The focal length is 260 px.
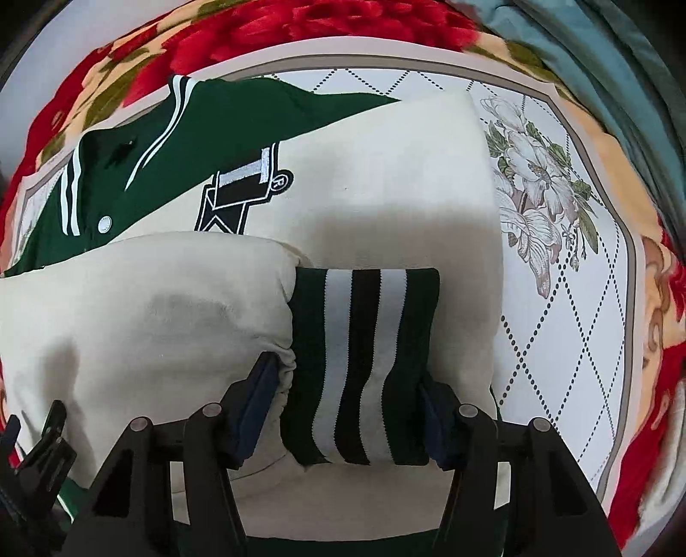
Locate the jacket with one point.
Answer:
[240,124]

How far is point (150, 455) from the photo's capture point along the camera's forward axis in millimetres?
49

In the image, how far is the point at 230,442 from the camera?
6.0 centimetres

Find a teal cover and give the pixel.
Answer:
(579, 46)

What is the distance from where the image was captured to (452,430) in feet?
0.221

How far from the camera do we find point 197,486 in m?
0.041

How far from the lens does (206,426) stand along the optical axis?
0.061 metres
